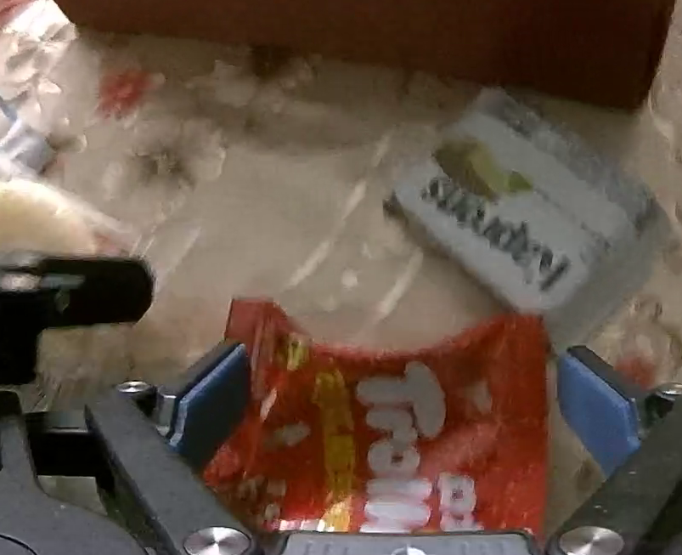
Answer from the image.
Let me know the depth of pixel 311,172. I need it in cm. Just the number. 22.6
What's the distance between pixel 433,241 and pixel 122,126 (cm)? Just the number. 14.5
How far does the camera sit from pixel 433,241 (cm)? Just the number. 20.4
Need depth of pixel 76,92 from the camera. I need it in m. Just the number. 0.274
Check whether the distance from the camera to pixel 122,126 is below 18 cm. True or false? false
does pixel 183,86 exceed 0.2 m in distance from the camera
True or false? true
